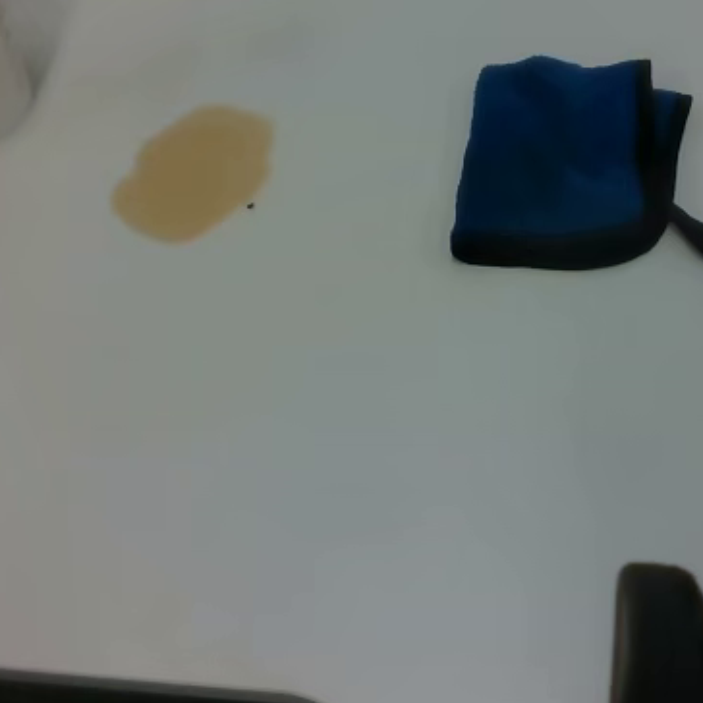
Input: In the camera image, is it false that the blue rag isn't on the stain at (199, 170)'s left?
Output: no
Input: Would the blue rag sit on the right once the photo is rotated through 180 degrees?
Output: no
